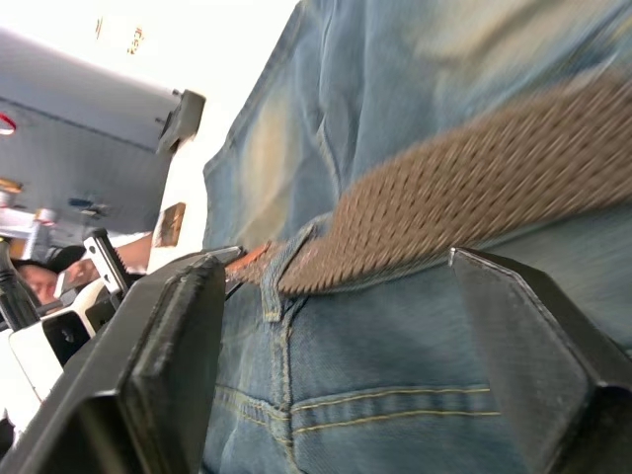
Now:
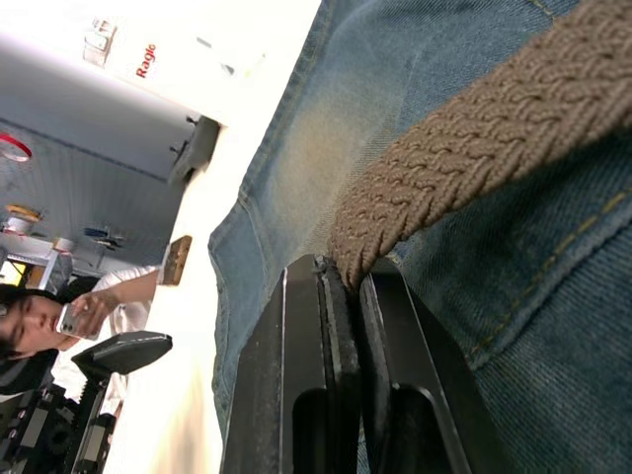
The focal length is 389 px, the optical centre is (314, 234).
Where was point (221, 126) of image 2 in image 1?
[205, 99]
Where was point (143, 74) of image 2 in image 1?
[133, 51]
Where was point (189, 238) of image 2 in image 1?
[182, 204]
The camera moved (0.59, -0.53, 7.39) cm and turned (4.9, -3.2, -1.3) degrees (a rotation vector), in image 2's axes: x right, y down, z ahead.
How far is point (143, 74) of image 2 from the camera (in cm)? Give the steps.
In image 1: (133, 51)
Lens distortion: small
Corrected for the turn = (133, 51) rotated by (-4.9, 3.2, 1.3) degrees = (168, 90)
Parallax in x = 168 - 143 = 25 px
Pixels from centre = 168 - 314 = -146 px
Depth = (focal length × move right - pixels from centre × move ahead) / parallax = (389 × 0.59 - (-146) × 7.39) / 25 = (229.51 - (-1078.94)) / 25 = 1308.45 / 25 = 52.3 cm
